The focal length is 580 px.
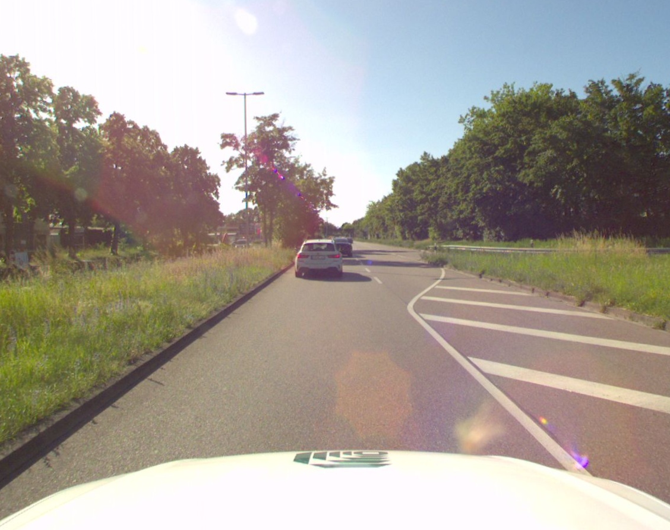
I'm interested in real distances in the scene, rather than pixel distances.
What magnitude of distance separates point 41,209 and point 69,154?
21.4 feet

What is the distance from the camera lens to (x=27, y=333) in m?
7.35

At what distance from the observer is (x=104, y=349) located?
683cm

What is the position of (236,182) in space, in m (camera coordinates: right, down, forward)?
(-7.52, -6.29, 43.71)

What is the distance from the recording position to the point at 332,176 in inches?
2770

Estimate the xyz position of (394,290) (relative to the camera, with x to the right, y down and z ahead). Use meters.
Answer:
(1.65, 0.69, 16.28)

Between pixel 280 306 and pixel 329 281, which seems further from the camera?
pixel 329 281

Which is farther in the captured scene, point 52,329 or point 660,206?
point 660,206

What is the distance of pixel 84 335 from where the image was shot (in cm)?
714

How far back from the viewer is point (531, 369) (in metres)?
6.58

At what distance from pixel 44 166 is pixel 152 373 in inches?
1666

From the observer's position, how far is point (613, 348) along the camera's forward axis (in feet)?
25.4

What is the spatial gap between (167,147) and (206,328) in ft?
226

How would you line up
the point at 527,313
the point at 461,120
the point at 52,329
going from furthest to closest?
the point at 461,120
the point at 527,313
the point at 52,329

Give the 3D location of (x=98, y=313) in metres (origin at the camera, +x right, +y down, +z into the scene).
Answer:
(-3.16, 0.63, 7.71)

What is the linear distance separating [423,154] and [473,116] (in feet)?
37.0

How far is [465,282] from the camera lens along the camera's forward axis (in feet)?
61.2

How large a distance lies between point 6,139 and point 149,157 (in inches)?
914

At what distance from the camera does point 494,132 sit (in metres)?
49.8

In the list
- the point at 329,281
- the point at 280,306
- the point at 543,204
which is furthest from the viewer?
the point at 543,204

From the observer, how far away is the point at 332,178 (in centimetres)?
7032

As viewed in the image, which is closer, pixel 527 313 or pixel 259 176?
pixel 527 313

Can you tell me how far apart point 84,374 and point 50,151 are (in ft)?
164
